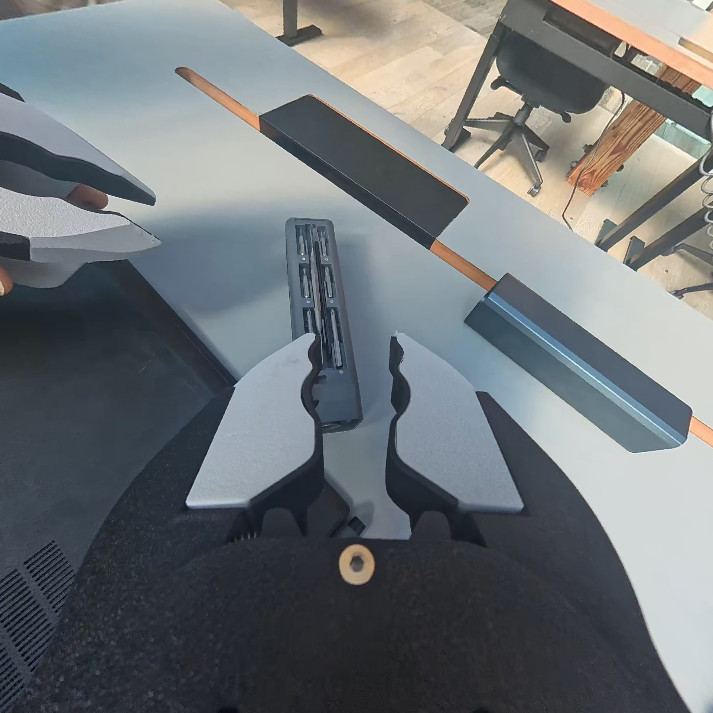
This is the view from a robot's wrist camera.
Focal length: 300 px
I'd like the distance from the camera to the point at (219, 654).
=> 40 mm
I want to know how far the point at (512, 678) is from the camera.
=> 39 mm
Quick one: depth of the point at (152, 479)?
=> 66 mm
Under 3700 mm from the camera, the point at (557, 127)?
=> yes
